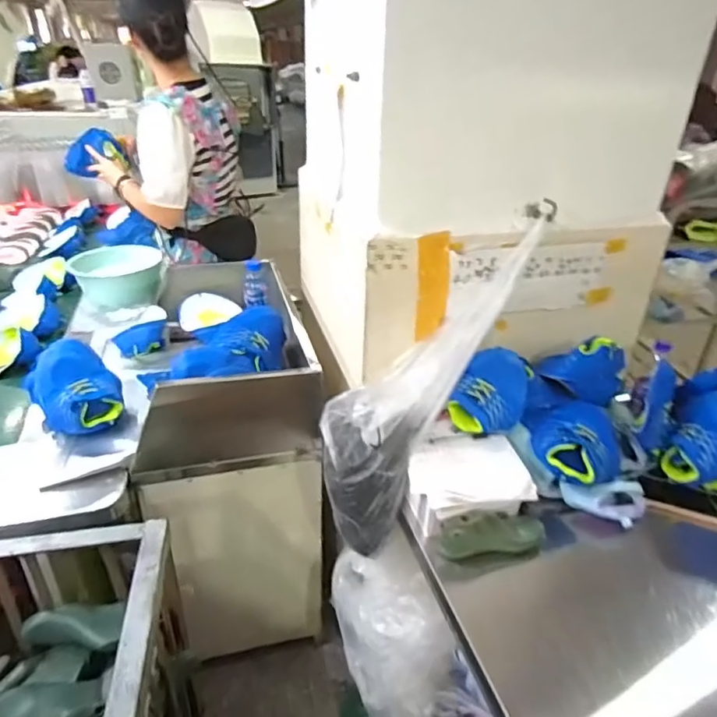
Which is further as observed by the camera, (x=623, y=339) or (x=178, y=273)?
(x=178, y=273)

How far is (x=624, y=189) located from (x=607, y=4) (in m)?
0.326

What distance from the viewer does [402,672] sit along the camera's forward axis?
1045mm

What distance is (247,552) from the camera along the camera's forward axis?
135.9 centimetres

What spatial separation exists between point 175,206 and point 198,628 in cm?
114.7

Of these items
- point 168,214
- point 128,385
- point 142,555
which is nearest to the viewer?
point 142,555

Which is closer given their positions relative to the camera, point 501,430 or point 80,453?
point 501,430

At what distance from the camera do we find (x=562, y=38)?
962 millimetres

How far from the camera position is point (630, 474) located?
1.065 m

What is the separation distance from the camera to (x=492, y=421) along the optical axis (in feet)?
3.367

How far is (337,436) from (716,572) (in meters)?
0.847

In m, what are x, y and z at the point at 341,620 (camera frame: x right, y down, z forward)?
(-0.036, 0.570, 1.174)

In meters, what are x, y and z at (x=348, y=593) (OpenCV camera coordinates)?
(-0.021, 0.503, 1.155)

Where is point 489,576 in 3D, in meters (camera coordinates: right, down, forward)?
(0.218, 0.363, 0.899)

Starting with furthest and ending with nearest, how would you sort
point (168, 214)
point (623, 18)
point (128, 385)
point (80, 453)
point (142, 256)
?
point (142, 256) → point (168, 214) → point (128, 385) → point (80, 453) → point (623, 18)

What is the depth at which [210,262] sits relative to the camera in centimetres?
173.9

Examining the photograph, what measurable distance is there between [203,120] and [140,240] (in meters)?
0.814

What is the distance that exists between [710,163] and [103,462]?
172.9cm

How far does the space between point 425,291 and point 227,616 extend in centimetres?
103.0

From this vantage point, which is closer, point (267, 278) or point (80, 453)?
point (80, 453)

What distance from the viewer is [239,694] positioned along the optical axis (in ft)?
4.678

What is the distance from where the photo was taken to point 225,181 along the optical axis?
5.615ft

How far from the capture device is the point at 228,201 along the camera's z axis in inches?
70.42
